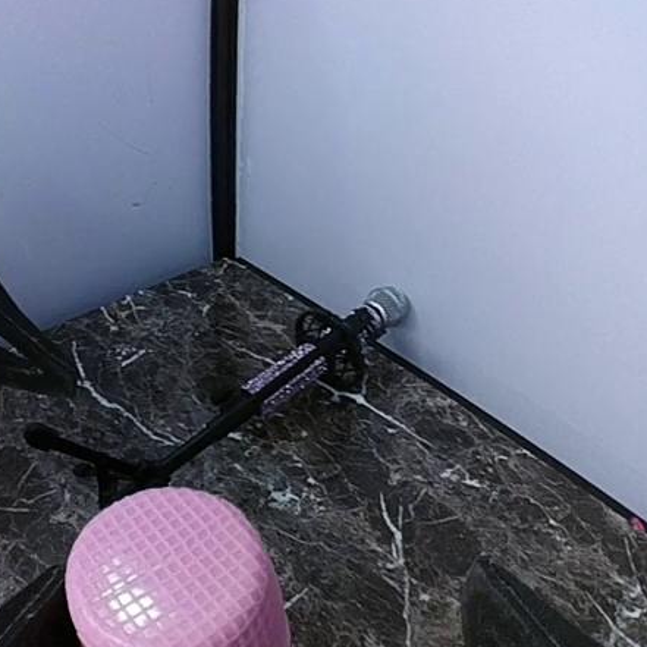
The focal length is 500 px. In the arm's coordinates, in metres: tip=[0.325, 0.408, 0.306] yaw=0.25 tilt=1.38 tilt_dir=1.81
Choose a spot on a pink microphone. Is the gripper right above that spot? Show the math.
Pink microphone: at (176, 609)
Spot straight below the gripper: (274, 598)
Error right in the picture ≈ -0.016 m
Error up in the picture ≈ -0.013 m
Picture right, in the arm's axes = (cos(yaw), sin(yaw)) = (cos(0.25), sin(0.25)) = (0.969, 0.247)
Picture up, in the arm's axes = (-sin(yaw), cos(yaw)) = (-0.247, 0.969)
Move = error right × picture right + error up × picture up = -0.016 × (0.969, 0.247) + (-0.013) × (-0.247, 0.969) = (-0.012, -0.017) m
New position = tip + move = (0.325, 0.408) + (-0.012, -0.017) = (0.313, 0.391) m
Distance to move = √((-0.012)² + (-0.017)²) = 0.021 m
Lined up (within 0.02 m)? 0.021 ≥ 0.02, so no
